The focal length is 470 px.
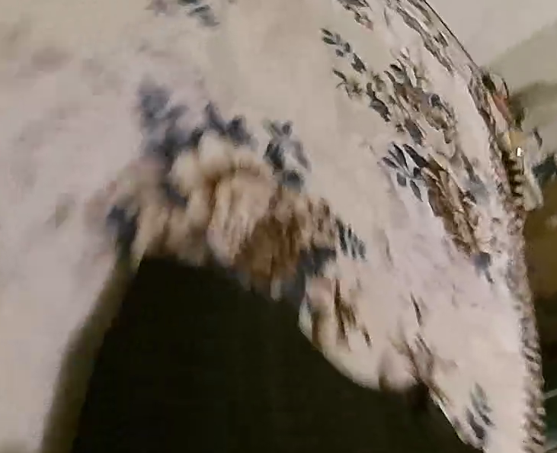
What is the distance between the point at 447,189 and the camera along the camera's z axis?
1.997 feet

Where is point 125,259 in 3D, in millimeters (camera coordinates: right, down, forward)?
(-77, 15, 227)

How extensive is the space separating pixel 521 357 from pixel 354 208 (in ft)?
1.361

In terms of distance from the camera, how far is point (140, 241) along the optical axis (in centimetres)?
23.8

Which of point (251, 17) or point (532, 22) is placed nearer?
point (251, 17)

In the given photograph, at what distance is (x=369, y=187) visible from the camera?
44.5 cm

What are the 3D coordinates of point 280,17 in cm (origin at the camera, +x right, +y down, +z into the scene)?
(0.9, -22.9, 47.5)

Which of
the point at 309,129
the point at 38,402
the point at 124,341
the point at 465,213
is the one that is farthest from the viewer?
the point at 465,213

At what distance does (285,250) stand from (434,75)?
2.280 ft

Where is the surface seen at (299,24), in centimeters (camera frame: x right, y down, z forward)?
(3.0, -23.1, 49.8)

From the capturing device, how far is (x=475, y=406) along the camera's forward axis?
444 millimetres

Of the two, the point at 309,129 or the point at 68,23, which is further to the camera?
the point at 309,129

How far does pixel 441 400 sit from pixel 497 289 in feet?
0.954

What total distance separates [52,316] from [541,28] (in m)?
1.695

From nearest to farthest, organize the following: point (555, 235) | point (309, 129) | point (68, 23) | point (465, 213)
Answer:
point (68, 23)
point (309, 129)
point (465, 213)
point (555, 235)

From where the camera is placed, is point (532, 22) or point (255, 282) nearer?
point (255, 282)

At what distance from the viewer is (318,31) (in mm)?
528

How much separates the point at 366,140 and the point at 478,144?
500 mm

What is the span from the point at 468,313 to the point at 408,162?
187mm

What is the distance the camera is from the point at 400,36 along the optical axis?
2.623ft

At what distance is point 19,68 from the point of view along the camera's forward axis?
0.227m

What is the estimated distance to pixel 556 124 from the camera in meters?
1.660

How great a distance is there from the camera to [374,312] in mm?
364
